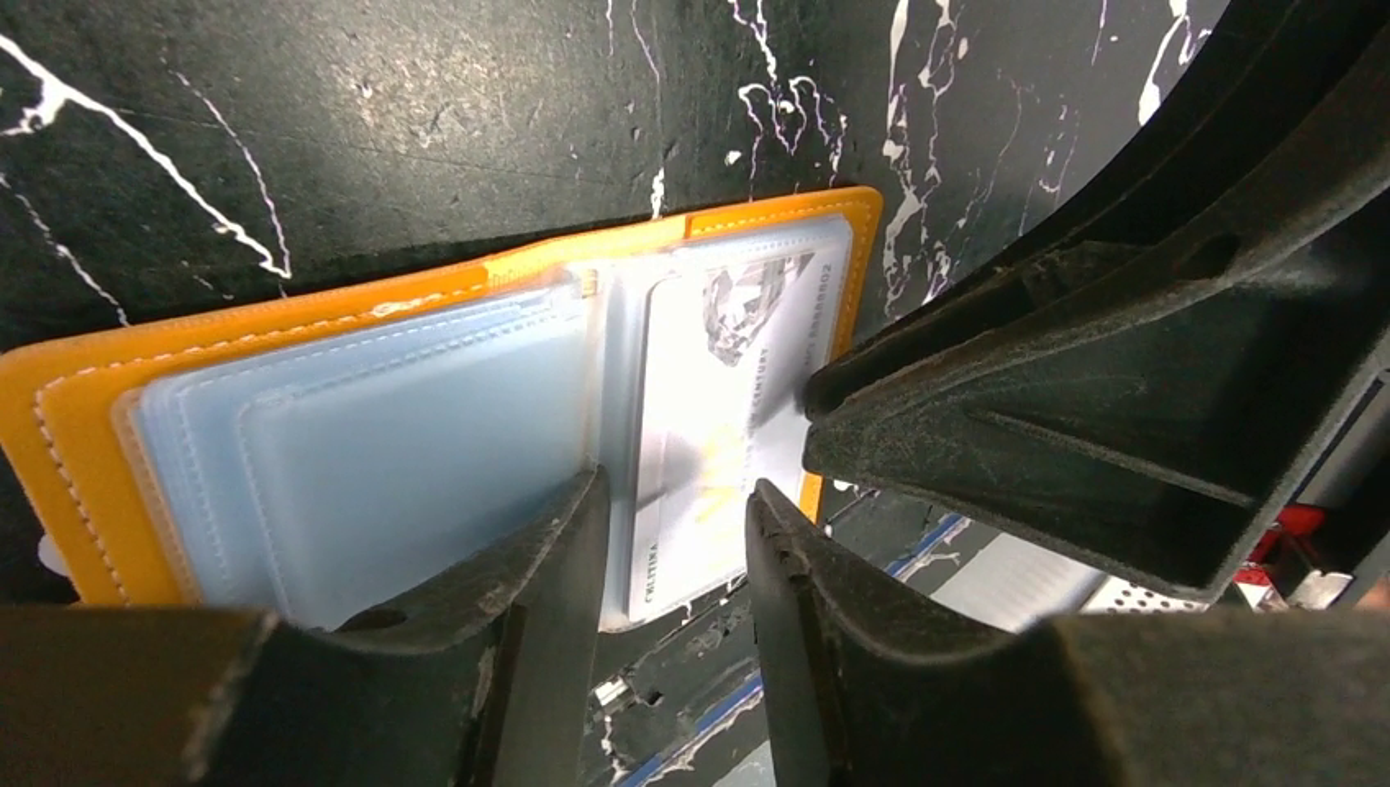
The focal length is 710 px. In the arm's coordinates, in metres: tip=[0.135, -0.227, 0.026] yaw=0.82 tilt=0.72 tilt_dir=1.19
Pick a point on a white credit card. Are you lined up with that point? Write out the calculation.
White credit card: at (723, 412)
Going straight down, the gripper lands at: (646, 463)
Error right in the image ≈ 0.021 m
Error up in the image ≈ 0.004 m
Image right, in the arm's axes = (cos(yaw), sin(yaw)) = (cos(0.82), sin(0.82)) = (0.682, 0.731)
Image up, in the arm's axes = (-sin(yaw), cos(yaw)) = (-0.731, 0.682)
Move = error right · image right + error up · image up = 0.021 · (0.682, 0.731) + 0.004 · (-0.731, 0.682) = (0.011, 0.018) m
Target = tip + move = (0.135, -0.227) + (0.011, 0.018) = (0.146, -0.209) m
Length of the move = √(0.011² + 0.018²) = 0.021 m
Lined up (within 0.02 m)? 0.021 ≥ 0.02, so no
